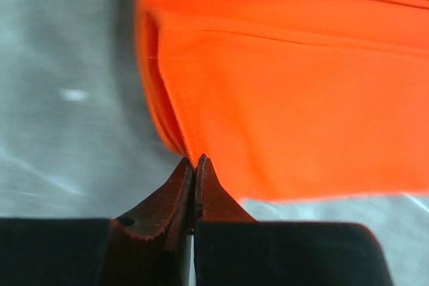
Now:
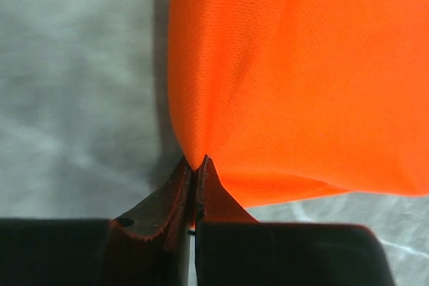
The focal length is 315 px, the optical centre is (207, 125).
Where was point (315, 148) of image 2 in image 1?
out of view
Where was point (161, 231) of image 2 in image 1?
on the gripper
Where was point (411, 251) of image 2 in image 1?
out of view
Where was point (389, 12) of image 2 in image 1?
out of view
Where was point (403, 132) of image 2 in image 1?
out of view
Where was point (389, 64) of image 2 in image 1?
out of view
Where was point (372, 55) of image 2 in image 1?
out of view
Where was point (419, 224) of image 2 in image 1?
out of view
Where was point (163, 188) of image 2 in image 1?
on the gripper
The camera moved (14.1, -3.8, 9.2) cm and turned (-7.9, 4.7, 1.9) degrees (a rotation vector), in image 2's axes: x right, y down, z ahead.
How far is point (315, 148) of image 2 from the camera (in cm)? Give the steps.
Match in image 1: out of view, so can't triangulate
Depth by eye ≈ 17.6 cm
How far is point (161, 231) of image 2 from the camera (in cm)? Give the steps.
Match in image 1: it moves with the camera, so can't triangulate
Depth by eye ≈ 6.7 cm
